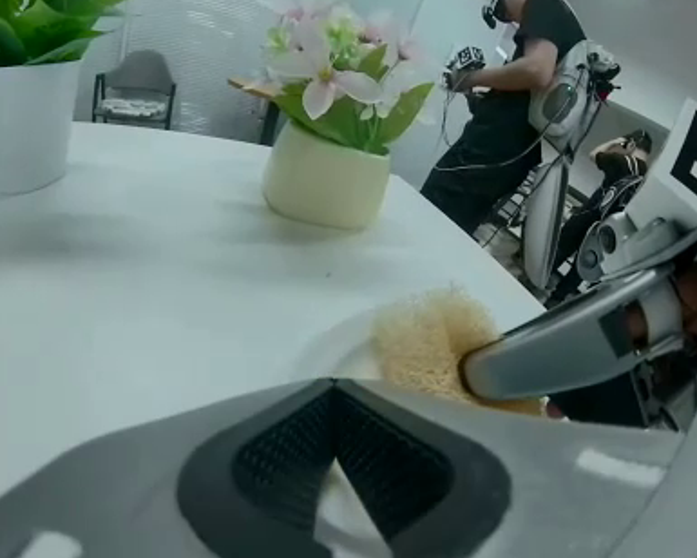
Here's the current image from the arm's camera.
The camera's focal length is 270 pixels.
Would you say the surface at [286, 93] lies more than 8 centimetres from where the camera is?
Yes
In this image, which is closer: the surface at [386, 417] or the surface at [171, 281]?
The surface at [386, 417]
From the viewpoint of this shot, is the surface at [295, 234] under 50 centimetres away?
Yes
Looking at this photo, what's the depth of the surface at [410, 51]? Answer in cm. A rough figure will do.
17 centimetres
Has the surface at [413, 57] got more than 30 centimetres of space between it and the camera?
No
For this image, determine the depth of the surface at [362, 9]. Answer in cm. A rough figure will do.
150 centimetres
